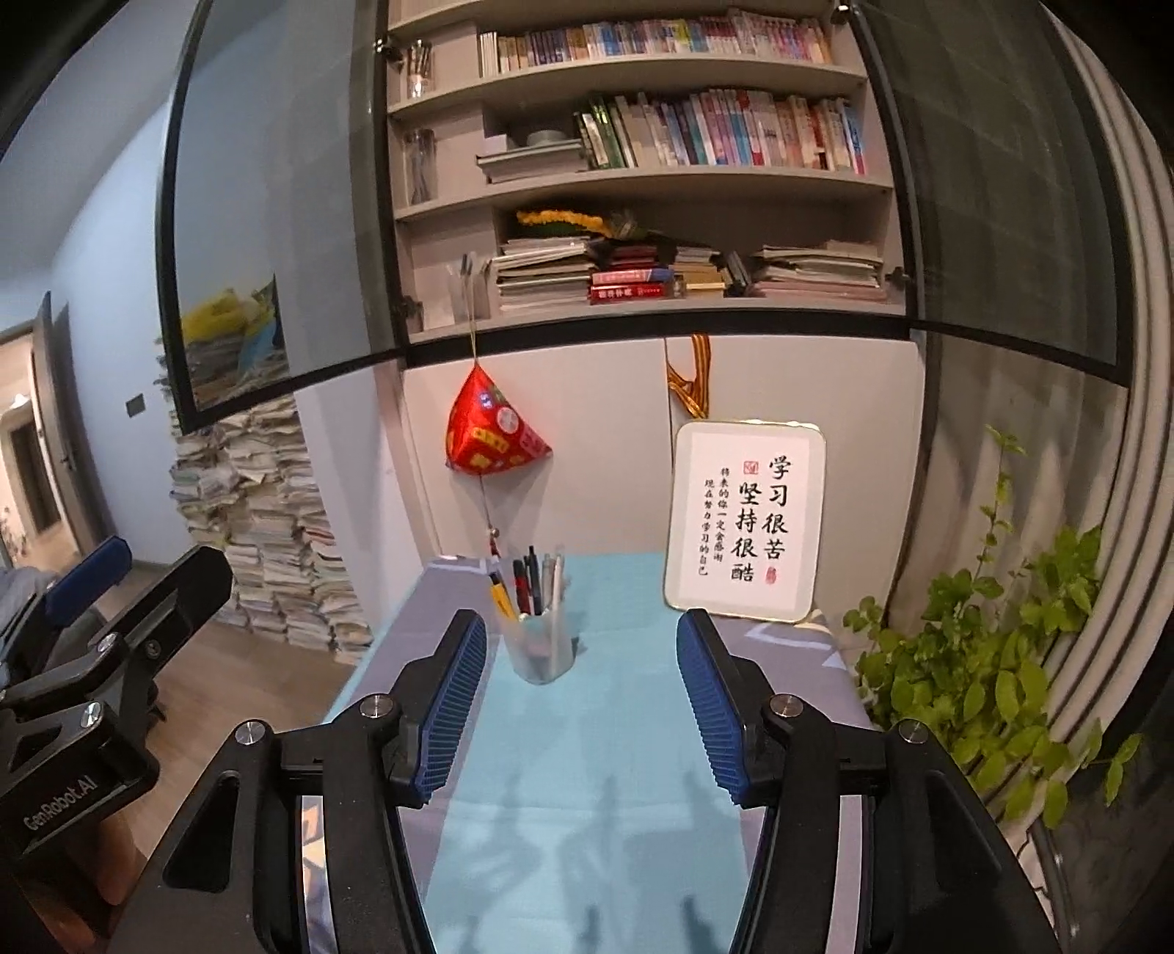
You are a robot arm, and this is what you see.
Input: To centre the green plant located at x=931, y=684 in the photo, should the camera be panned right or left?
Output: right
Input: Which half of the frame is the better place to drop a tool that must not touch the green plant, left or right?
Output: left
